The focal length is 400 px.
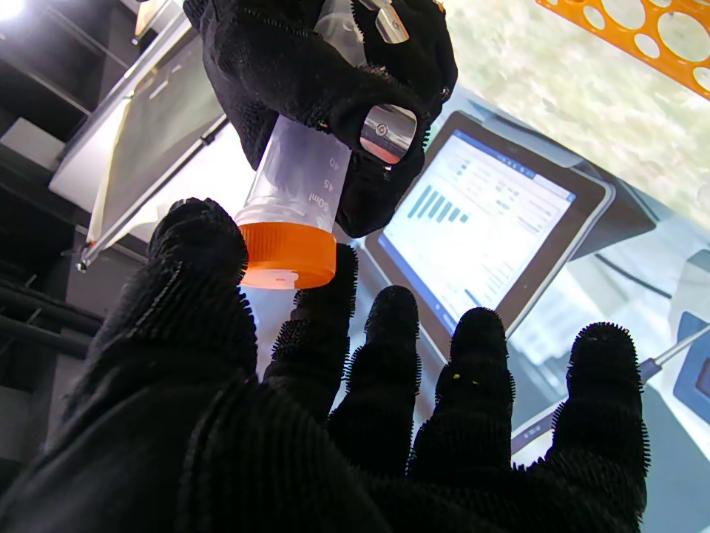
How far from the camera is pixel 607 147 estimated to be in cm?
47.2

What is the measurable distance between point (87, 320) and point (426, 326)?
245.0cm

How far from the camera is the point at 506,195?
2.458 ft

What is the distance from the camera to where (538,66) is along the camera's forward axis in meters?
0.47

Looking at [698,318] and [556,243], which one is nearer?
[698,318]

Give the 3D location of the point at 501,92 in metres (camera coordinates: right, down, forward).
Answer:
(0.226, -0.269, 0.622)

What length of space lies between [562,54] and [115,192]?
1.63 m

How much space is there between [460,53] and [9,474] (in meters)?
2.44

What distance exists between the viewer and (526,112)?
1.960 ft

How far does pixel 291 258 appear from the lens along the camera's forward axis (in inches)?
4.89

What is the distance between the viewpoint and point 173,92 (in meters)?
1.83

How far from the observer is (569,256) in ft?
2.07

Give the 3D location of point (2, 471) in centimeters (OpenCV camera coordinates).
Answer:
(-156.8, 91.0, 177.5)

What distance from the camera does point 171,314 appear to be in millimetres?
70

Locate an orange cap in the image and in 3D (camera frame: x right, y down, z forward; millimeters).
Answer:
(288, 256), at (-20, -3, 124)

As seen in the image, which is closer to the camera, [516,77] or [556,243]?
[516,77]

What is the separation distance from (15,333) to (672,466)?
9.100ft

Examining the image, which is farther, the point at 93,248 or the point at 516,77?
the point at 93,248
